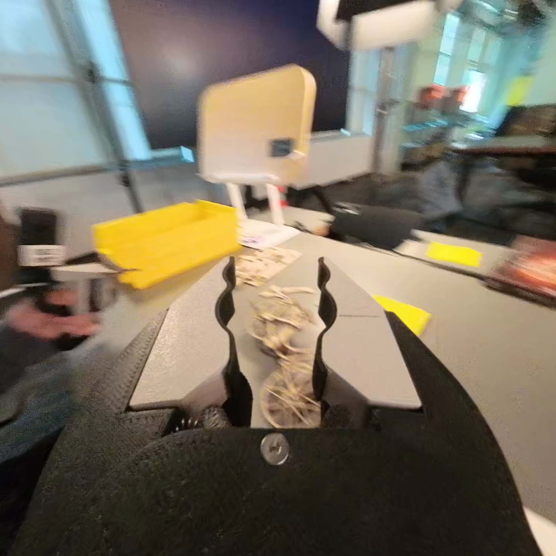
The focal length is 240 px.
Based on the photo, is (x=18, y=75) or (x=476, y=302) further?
(x=18, y=75)

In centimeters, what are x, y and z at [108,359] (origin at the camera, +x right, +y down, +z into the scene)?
(-24.3, 11.7, 34.5)

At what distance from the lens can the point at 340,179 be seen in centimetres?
465.8

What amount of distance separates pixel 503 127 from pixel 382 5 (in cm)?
614.3

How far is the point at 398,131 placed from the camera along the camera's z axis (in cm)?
459.0

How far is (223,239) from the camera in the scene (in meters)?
0.603

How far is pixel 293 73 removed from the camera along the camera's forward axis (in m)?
0.515

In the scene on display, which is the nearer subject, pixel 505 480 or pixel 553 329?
pixel 505 480

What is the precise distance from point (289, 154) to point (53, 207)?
8.615 ft

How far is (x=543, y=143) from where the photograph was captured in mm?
1658

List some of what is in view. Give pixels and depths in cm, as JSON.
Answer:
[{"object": "yellow bin", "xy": [166, 242], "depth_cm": 50.4}, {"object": "white stand", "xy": [254, 126], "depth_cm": 59.7}]

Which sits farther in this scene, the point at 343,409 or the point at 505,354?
the point at 505,354

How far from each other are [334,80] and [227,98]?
5.571 feet

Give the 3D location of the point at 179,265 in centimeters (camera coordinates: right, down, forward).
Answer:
(-22.5, -3.0, 54.9)

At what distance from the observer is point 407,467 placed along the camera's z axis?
4.7 cm

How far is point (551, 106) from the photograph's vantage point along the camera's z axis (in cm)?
401.3

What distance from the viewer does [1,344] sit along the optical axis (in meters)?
0.287

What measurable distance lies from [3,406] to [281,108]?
70.3 centimetres
